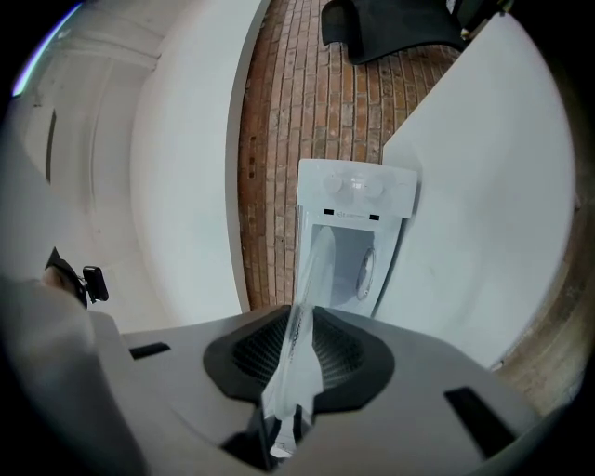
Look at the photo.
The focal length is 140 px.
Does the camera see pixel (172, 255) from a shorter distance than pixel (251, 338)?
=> No.
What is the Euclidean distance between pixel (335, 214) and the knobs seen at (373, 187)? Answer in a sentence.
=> The actual distance between pixel (335, 214) and the knobs seen at (373, 187) is close to 10.1 cm.
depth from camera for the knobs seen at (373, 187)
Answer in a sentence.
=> The knobs seen at (373, 187) has a depth from the camera of 24.9 cm.
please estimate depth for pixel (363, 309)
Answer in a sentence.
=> From the viewpoint of this photo, pixel (363, 309) is 40.9 cm away.
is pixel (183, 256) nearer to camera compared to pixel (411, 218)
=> No.
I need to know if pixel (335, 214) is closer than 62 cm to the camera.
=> Yes.
